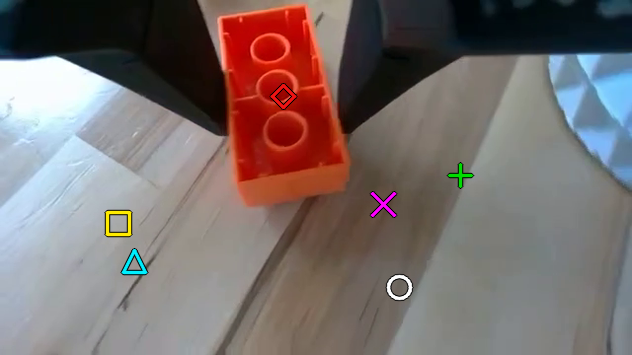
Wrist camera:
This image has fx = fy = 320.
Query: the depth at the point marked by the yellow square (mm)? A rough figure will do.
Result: 105
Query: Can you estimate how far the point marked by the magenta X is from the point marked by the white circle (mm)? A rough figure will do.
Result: 26
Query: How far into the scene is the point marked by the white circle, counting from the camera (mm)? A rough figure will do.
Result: 96
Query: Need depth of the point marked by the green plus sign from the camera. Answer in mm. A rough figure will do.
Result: 110
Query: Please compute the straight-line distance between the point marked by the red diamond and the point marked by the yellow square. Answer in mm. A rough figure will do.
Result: 69
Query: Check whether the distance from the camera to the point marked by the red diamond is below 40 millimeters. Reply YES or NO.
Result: NO.
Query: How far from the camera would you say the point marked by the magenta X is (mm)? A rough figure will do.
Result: 106
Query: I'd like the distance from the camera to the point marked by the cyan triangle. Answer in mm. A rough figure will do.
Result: 101
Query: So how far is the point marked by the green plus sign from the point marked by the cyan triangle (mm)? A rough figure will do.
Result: 111
